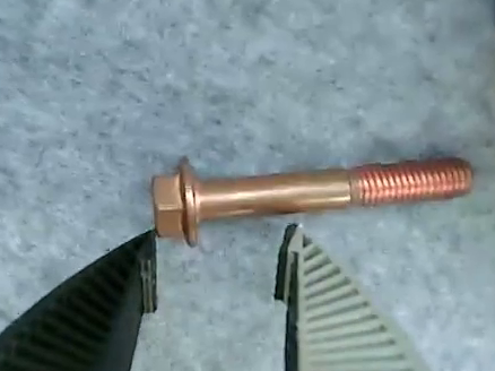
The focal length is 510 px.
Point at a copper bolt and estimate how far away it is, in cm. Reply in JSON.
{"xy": [306, 192], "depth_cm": 11.3}
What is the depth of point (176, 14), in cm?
10.5
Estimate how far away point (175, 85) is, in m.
0.111
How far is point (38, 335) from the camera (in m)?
0.090
